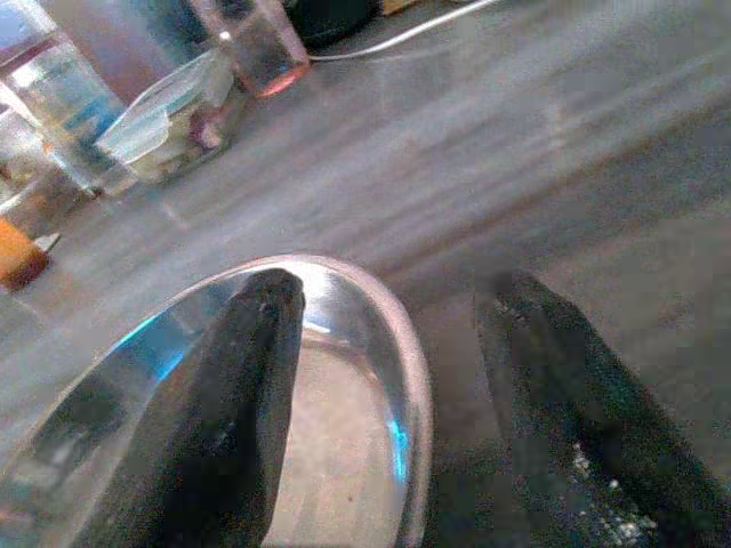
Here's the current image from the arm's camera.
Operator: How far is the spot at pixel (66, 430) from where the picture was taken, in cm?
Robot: I'd say 18.5 cm.
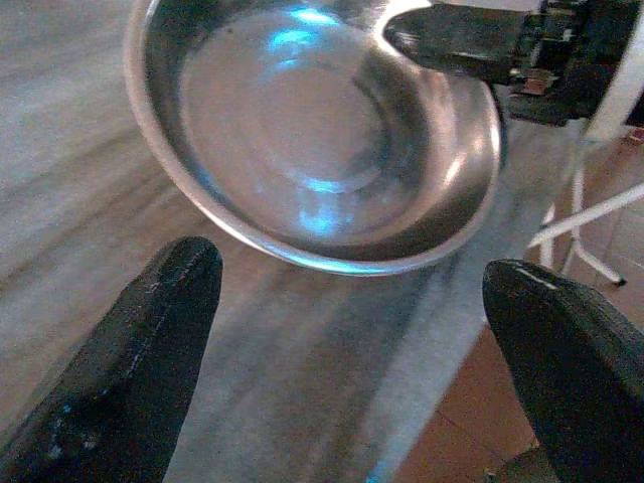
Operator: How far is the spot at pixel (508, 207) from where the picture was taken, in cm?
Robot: I'd say 22.7 cm.
